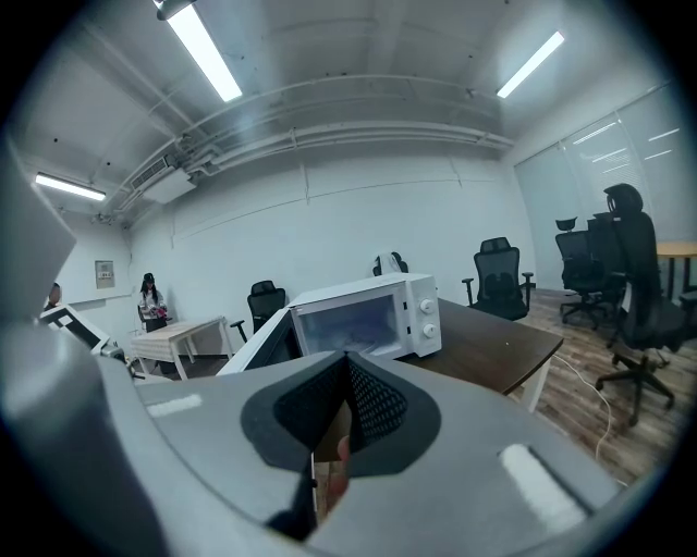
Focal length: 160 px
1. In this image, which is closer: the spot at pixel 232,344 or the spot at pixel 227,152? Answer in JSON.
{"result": "spot at pixel 227,152"}
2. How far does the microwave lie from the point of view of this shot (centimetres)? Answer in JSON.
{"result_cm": 63}
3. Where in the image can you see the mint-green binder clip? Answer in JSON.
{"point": null}
